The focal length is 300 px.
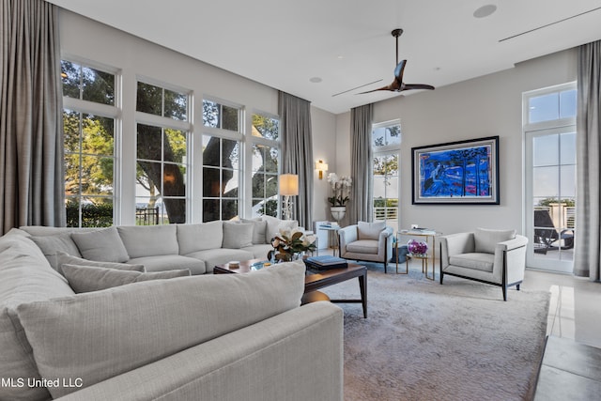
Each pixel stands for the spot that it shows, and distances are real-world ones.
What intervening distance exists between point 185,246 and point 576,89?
5.88 m

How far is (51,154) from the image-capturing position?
3.30 meters

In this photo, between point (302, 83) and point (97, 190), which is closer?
point (97, 190)

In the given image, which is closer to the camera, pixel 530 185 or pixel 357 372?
pixel 357 372

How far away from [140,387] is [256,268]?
2194 mm

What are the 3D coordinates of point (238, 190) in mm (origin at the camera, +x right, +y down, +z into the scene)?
(-1119, -188, 5484)

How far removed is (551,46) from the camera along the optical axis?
13.5 feet

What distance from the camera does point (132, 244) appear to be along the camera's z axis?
133 inches

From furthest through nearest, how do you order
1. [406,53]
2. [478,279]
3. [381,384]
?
[406,53] → [478,279] → [381,384]

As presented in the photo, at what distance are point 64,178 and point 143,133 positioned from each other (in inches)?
46.2

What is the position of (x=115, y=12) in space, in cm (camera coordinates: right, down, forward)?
(-210, -213, 341)

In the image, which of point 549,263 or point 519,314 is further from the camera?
point 549,263

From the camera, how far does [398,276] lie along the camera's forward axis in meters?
4.29

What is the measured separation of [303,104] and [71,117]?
4090 millimetres

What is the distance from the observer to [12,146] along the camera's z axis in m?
3.12

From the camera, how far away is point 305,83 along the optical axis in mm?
5473

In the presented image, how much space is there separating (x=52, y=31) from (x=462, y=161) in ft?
19.8

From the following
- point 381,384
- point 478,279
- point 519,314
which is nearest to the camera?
point 381,384

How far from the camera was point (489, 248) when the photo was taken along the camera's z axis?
3.88 meters

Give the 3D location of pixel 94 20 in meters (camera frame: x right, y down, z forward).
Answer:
(-2.52, -2.20, 3.68)

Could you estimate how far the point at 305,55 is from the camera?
174 inches

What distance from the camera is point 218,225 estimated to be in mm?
4219

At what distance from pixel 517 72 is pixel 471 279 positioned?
348cm
